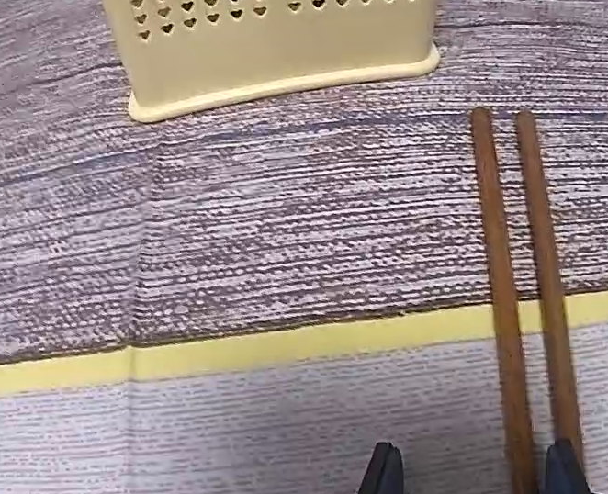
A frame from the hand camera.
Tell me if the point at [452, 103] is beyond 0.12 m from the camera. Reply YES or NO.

YES

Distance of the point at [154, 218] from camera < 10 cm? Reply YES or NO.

NO

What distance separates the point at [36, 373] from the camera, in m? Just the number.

0.154

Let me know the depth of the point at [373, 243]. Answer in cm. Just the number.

16.8

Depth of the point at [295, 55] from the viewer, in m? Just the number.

0.214

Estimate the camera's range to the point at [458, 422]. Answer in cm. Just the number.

12.8

